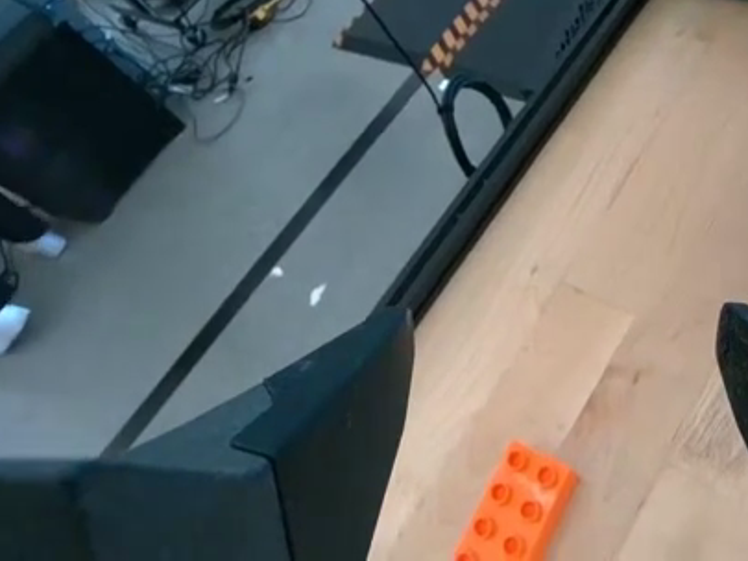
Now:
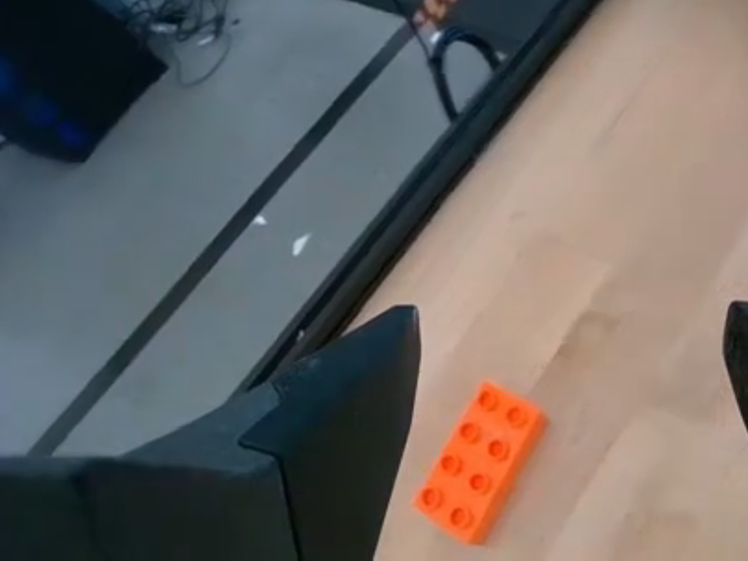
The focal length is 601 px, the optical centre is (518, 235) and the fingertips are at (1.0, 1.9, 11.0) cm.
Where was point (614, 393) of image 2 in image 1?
[643, 448]
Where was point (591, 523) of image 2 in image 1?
out of view
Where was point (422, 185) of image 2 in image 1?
[442, 242]
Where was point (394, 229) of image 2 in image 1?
[418, 285]
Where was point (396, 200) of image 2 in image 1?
[418, 257]
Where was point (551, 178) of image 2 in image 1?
[569, 230]
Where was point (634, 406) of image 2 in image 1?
[664, 461]
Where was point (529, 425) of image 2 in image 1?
[560, 484]
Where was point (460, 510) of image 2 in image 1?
out of view
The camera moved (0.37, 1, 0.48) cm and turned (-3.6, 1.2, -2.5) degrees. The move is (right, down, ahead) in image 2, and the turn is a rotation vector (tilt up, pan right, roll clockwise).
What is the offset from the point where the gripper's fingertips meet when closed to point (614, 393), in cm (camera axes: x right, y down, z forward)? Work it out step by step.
Same point in image 1: (643, 448)
Lens distortion: small, but the point shifts too little to triangulate reliably
Depth ~ 27.8 cm
Right of the camera = (x - centre x) * depth / focal length = (614 - 518) * 27.8 / 601 = 4.4 cm
Down from the camera = (y - centre y) * depth / focal length = (393 - 235) * 27.8 / 601 = 7.3 cm
Offset = (right, down, depth) - fingertips = (4.4, 7.3, 27.8) - (1.0, 1.9, 11.0) = (3.4, 5.4, 16.8) cm
Between the fingers? no
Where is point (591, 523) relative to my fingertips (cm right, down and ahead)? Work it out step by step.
Same point in image 1: out of view, so can't triangulate
Depth ~ 25.4 cm
Right of the camera = (x - centre x) * depth / focal length = (591 - 518) * 25.4 / 601 = 3.1 cm
Down from the camera = (y - centre y) * depth / focal length = (523 - 235) * 25.4 / 601 = 12.2 cm
Offset = (right, down, depth) - fingertips = (3.1, 12.2, 25.4) - (1.0, 1.9, 11.0) = (2.1, 10.3, 14.4) cm
Between the fingers? no
